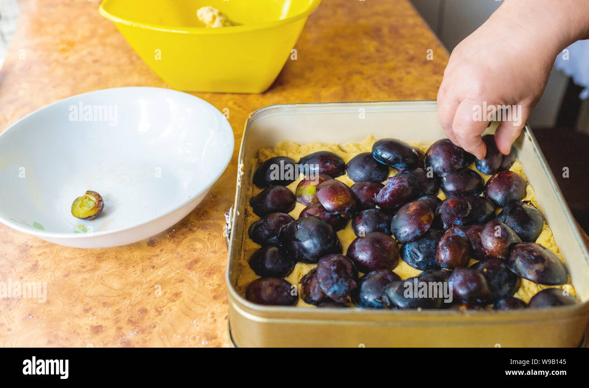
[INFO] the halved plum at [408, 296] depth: 397mm
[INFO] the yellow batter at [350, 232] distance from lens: 479mm
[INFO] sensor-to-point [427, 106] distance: 538mm
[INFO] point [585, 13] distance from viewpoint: 447mm
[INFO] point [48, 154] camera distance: 552mm
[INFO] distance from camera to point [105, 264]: 486mm
